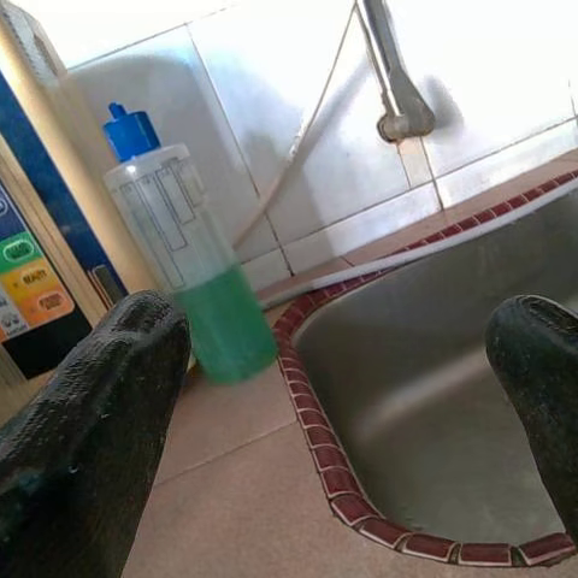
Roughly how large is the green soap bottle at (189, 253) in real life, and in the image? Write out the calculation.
Real span ≈ 21.6 cm
Edge pixels: (115, 103), (251, 376)
Span in pixels = √((251 − 115)² + (376 − 103)²) = 305 px
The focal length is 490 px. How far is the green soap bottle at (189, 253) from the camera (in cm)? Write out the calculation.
Distance = focal length × real span / span in pixels = 490 × 21.6 / 305 = 34.7 cm
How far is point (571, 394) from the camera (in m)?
0.073
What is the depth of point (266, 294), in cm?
53.2
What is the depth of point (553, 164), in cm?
57.0
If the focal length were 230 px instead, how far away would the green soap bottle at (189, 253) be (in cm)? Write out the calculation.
Distance = focal length × real span / span in pixels = 230 × 21.6 / 305 = 16.3 cm
